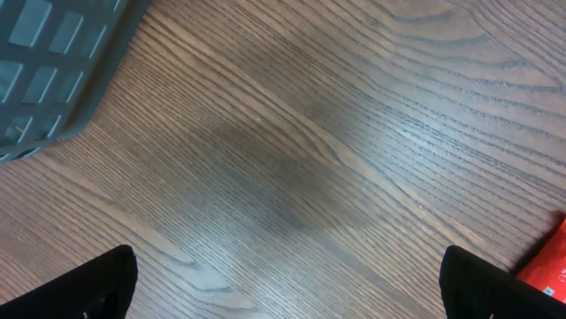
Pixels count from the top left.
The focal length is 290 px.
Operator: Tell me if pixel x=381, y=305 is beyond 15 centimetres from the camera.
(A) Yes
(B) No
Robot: (A)
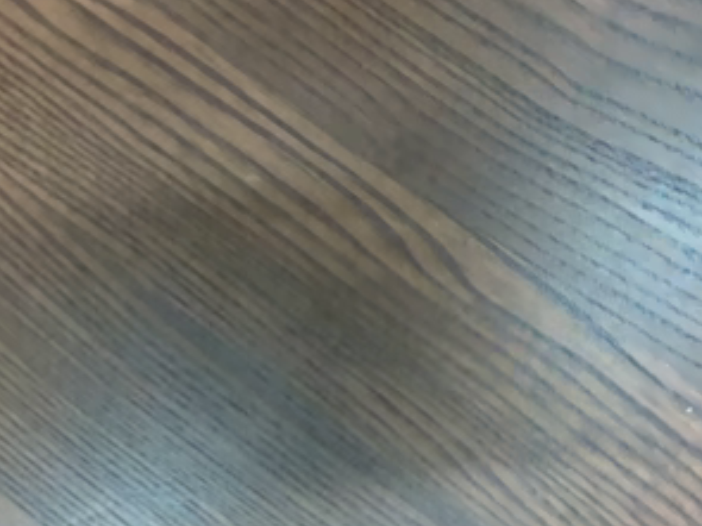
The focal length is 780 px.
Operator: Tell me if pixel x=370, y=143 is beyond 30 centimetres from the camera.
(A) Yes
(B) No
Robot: (B)
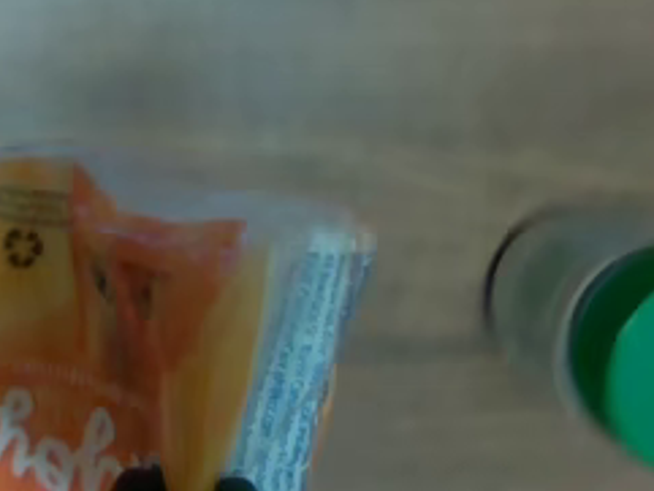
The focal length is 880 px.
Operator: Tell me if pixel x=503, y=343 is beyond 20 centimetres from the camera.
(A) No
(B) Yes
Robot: (B)
